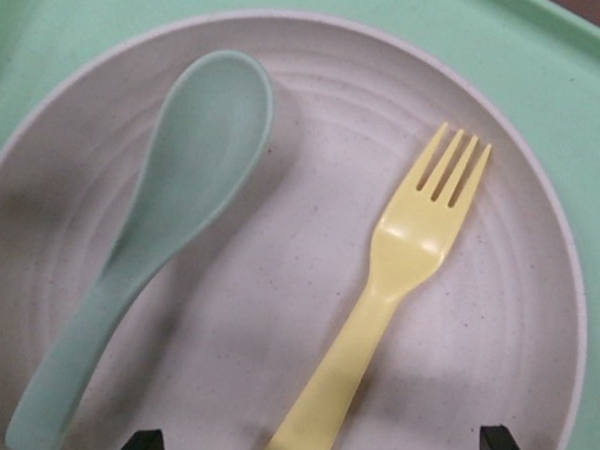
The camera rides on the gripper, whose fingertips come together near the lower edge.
**The yellow fork located at (362,339), left of the hand or right of it? Tell me briefly.**
The answer is right.

**So is the grey-green spoon located at (148,236) left of the fingers, or right of them? Tell me briefly.**
Should be left.

**My camera shows the grey-green spoon located at (148,236); should I move up or down in this frame to point straight at it? Tell me briefly.**
It's up.

**what is distance of the grey-green spoon located at (148,236) to the camera
[centimetres] Tell me briefly.**
Depth: 17 centimetres.

**Forward gap along the tool axis between gripper tips and the yellow fork located at (362,339) in centimetres? Tell me briefly.**
Estimated 2 centimetres.

